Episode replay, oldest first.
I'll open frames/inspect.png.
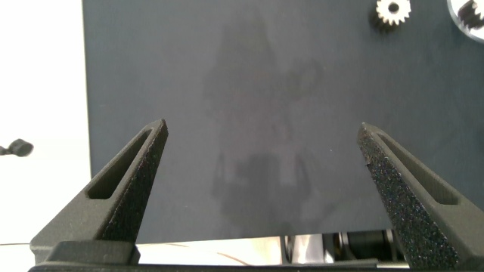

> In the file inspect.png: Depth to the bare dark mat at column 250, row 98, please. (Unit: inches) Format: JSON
{"result_in": 13.7}
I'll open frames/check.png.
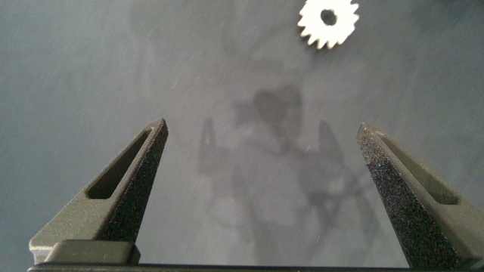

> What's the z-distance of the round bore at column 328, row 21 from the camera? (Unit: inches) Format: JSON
{"result_in": 7.8}
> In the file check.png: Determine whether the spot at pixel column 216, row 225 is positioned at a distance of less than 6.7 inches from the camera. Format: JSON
{"result": false}
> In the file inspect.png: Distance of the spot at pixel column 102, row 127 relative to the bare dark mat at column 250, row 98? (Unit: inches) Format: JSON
{"result_in": 8.7}
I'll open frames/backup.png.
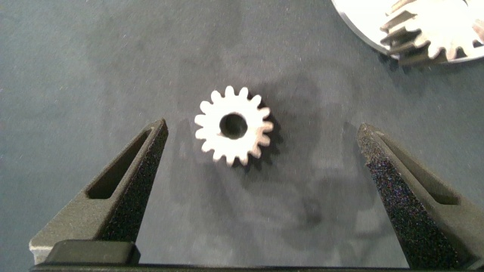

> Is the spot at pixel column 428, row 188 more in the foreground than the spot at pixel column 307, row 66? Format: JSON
{"result": true}
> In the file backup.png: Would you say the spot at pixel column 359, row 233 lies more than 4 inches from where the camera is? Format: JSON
{"result": true}
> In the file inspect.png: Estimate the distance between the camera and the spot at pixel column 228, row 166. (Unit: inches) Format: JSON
{"result_in": 13.7}
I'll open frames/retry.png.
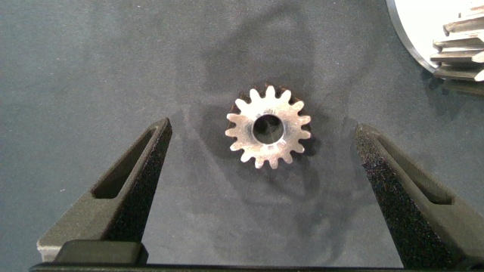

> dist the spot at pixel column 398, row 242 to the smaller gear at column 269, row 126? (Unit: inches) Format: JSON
{"result_in": 3.2}
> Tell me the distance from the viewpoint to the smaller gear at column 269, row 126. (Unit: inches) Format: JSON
{"result_in": 5.6}
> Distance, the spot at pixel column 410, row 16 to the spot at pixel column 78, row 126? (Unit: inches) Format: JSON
{"result_in": 7.8}
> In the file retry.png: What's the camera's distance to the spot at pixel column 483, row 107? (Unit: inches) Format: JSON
{"result_in": 5.7}
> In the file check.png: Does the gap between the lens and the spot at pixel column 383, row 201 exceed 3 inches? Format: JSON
{"result": true}
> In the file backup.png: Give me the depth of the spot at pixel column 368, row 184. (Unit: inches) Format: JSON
{"result_in": 6.1}
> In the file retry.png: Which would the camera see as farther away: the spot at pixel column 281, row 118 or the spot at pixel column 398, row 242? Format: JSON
{"result": "spot at pixel column 281, row 118"}
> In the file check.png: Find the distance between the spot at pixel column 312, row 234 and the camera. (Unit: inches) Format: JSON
{"result_in": 9.5}
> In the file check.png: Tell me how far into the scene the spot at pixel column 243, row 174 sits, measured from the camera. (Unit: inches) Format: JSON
{"result_in": 9.3}
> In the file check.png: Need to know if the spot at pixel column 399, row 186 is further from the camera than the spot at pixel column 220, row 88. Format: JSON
{"result": false}
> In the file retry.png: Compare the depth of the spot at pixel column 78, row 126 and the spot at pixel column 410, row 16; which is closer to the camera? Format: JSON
{"result": "spot at pixel column 410, row 16"}
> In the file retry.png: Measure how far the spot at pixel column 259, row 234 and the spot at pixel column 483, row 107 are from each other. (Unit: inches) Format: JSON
{"result_in": 6.3}
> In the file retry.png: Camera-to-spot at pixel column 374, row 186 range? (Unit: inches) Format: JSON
{"result_in": 4.2}
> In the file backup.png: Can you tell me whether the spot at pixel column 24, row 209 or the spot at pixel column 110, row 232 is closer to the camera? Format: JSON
{"result": "spot at pixel column 110, row 232"}
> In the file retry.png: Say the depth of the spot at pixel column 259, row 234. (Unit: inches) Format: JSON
{"result_in": 6.8}
